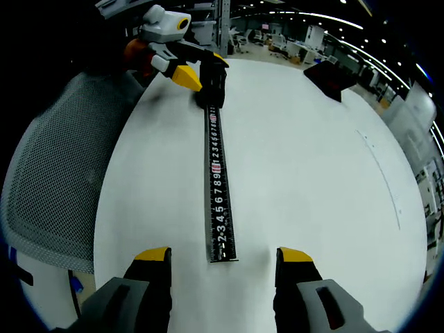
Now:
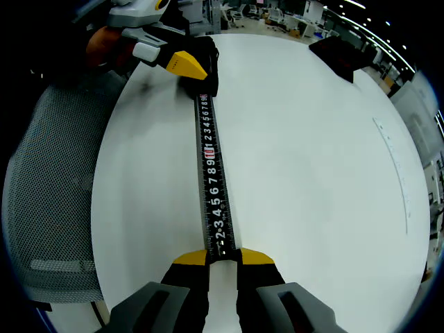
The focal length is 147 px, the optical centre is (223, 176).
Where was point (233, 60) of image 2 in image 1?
[238, 82]
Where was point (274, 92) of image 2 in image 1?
[269, 108]
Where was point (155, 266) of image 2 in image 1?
[156, 237]
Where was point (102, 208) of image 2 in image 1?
[112, 185]
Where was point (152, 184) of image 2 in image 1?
[165, 167]
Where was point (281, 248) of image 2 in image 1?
[273, 226]
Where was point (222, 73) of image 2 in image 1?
[228, 92]
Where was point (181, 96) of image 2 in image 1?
[193, 105]
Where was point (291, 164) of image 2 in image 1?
[281, 160]
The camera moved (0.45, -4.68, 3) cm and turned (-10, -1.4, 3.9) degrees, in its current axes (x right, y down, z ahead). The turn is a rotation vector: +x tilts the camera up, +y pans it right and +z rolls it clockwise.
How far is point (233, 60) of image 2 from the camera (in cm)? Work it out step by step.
In image 1: (238, 82)
Lens distortion: too large to triangulate
Estimated depth ≈ 22.6 cm
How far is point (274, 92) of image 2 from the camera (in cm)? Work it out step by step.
In image 1: (269, 108)
Lens distortion: too large to triangulate
Estimated depth ≈ 19.3 cm
